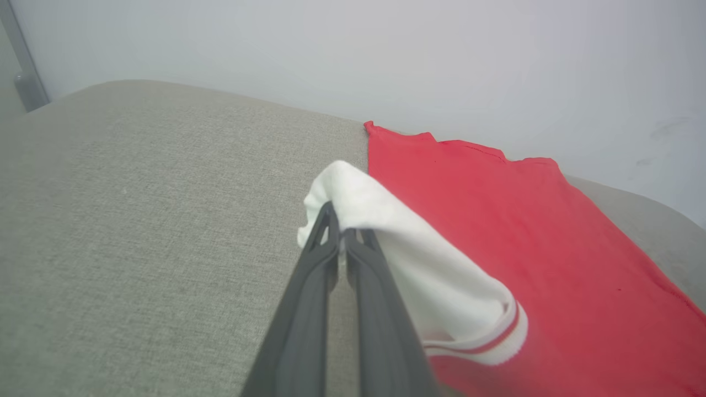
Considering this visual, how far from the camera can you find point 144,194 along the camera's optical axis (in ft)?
0.709

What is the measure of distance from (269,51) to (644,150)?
90.6 cm

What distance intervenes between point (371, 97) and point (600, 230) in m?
0.443

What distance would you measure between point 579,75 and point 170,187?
732 mm

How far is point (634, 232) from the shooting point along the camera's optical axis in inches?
13.79

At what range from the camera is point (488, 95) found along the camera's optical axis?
56.0 centimetres

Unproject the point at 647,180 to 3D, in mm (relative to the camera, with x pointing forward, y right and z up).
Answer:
(671, 793, 26)

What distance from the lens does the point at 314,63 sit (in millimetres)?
535

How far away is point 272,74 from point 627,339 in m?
0.638

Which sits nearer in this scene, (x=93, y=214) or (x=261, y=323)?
(x=261, y=323)

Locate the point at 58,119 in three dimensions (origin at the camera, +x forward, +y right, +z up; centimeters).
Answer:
(27.5, -31.6, 7.6)

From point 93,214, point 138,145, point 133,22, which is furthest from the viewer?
point 133,22

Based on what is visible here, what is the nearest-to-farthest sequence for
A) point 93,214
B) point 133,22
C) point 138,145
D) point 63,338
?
point 63,338, point 93,214, point 138,145, point 133,22

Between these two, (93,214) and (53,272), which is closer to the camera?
(53,272)

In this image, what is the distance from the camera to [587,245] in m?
0.296

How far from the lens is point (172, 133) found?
289mm

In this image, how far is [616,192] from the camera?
1.554 ft

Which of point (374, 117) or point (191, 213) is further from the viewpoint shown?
point (374, 117)

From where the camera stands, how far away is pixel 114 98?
330 millimetres

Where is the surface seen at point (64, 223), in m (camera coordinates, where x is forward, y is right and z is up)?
(0.183, -0.204, -0.024)

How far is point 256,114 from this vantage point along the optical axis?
0.374 m

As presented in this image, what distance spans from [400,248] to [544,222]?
0.303 metres

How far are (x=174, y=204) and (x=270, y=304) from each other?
117 millimetres
